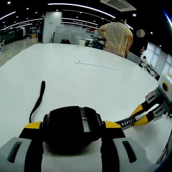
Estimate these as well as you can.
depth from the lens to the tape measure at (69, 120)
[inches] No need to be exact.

Roughly 3 in.

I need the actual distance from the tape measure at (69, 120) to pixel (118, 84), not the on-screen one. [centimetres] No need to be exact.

Roughly 32 cm.

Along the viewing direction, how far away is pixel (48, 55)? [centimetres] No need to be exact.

Roughly 42 cm.

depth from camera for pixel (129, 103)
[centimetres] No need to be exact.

Roughly 25 cm.

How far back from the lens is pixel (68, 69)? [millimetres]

Roughly 325 mm.

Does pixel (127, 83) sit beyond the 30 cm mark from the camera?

Yes.

